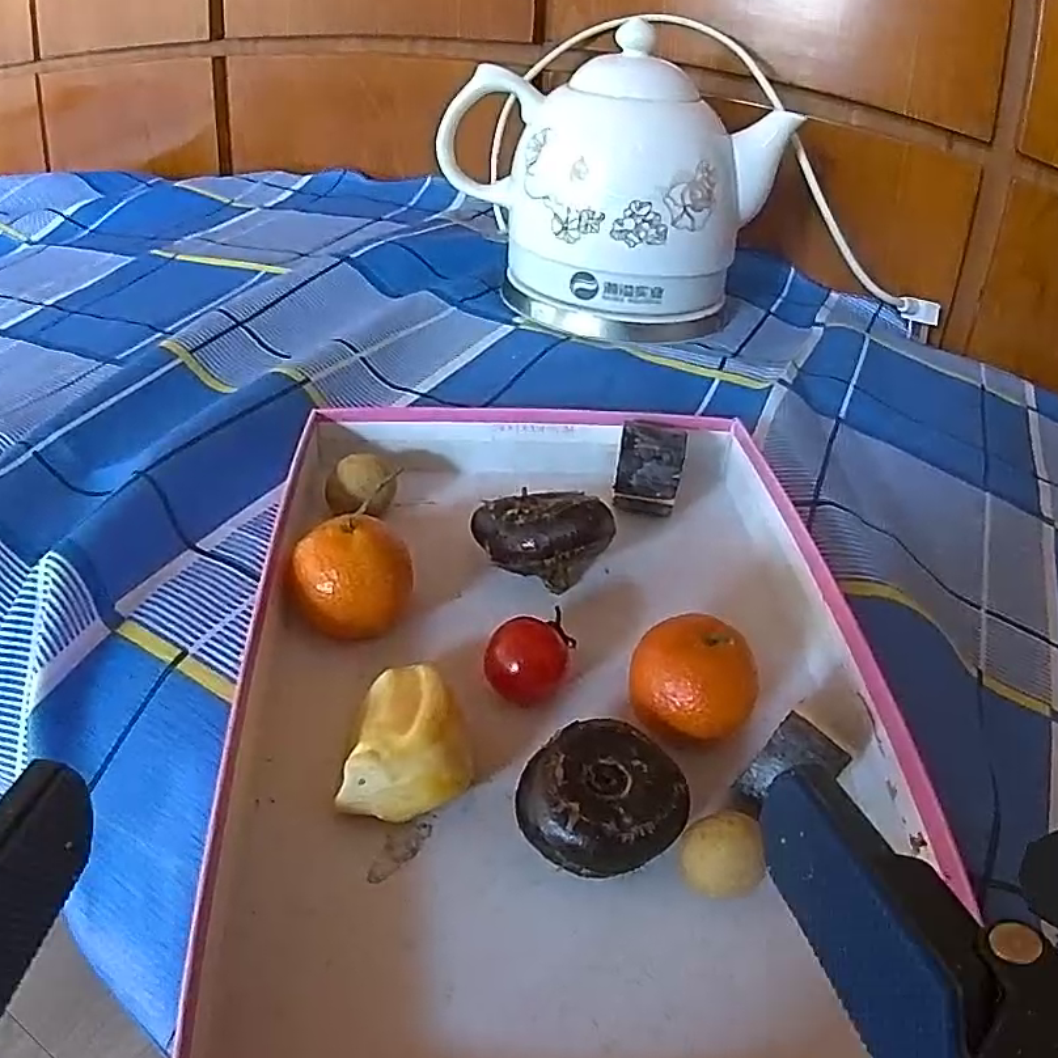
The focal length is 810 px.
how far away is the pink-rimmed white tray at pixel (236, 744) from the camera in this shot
~20.2 centimetres
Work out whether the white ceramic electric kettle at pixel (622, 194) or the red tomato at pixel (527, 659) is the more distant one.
the white ceramic electric kettle
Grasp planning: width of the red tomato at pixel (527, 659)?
~2.7 centimetres
